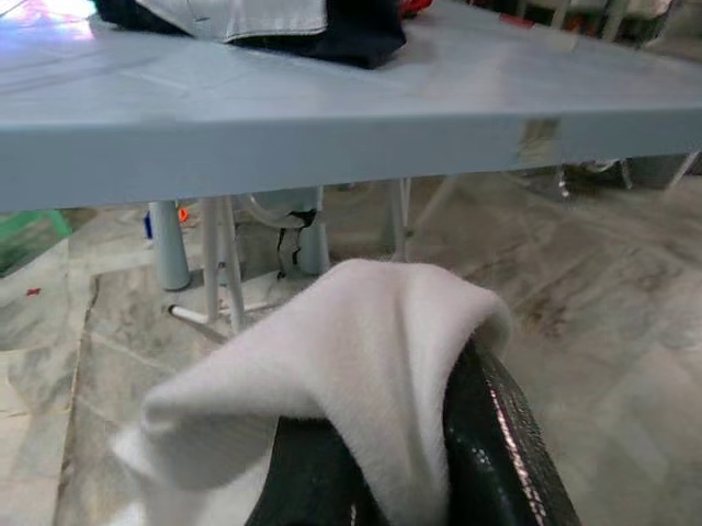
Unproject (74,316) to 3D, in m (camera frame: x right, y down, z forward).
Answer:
(-0.694, 0.142, 1.095)

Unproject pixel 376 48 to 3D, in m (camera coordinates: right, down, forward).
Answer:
(0.020, -0.168, 0.350)

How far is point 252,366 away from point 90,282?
4.370ft

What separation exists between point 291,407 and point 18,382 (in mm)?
1153

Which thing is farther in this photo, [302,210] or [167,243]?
[167,243]

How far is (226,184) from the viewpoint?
23.8 cm

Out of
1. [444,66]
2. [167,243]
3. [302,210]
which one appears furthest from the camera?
[167,243]

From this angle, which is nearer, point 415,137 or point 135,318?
point 415,137

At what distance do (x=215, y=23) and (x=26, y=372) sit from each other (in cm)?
95.3

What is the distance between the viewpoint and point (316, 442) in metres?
0.059

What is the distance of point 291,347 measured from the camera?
65 millimetres

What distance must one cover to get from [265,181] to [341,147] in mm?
48

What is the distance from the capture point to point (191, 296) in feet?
3.882

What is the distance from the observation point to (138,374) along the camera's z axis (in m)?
0.977

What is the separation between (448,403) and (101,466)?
973 millimetres

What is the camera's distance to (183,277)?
3.913 ft

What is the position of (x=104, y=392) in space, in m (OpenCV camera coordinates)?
(-0.528, 0.286, 0.936)

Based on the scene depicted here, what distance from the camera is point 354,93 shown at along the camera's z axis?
29.0cm

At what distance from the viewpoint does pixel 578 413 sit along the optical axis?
3.289 feet

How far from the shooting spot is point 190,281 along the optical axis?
1.231 m

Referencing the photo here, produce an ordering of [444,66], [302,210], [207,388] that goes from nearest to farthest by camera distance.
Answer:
[207,388] < [444,66] < [302,210]

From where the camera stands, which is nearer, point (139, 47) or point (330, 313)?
point (330, 313)

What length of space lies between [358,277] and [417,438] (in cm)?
3.0
